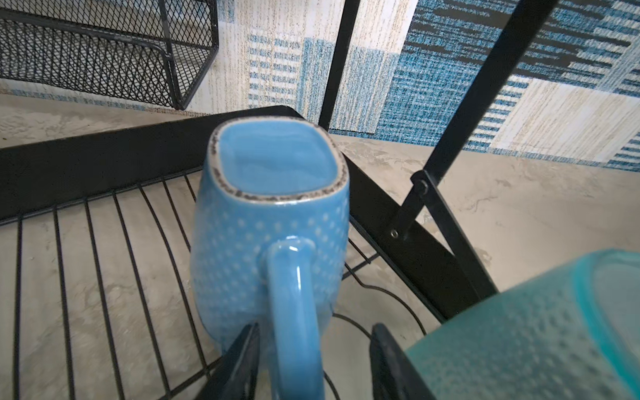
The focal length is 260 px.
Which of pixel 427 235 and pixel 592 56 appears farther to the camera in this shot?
pixel 592 56

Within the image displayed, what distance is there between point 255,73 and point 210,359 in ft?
1.011

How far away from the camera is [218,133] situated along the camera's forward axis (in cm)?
9.8

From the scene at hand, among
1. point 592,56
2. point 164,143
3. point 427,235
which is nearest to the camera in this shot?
point 427,235

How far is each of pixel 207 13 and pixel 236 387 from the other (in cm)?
30.7

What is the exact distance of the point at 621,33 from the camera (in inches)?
13.47

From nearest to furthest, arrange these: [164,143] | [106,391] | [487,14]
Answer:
[106,391] < [164,143] < [487,14]

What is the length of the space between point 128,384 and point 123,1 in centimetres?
33.9

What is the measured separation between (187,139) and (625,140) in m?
0.684

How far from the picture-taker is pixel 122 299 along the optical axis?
15.9cm

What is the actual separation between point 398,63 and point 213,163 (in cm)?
33.4

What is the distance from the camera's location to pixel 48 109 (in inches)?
11.49

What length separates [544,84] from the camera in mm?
380

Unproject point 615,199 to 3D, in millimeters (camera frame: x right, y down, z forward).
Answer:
(432, -1, 387)

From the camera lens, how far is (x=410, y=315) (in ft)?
0.620

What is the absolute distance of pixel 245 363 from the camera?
78 millimetres

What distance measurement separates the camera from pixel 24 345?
133mm

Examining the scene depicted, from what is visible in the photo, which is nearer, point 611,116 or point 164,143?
point 164,143

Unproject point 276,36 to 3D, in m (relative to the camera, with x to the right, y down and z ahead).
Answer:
(-0.054, -0.189, 0.314)

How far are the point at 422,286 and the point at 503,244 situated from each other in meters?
0.145

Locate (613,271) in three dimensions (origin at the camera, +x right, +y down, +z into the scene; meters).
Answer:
(0.077, 0.018, 0.070)

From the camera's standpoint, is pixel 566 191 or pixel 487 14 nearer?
pixel 487 14

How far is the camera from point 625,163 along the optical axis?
491mm
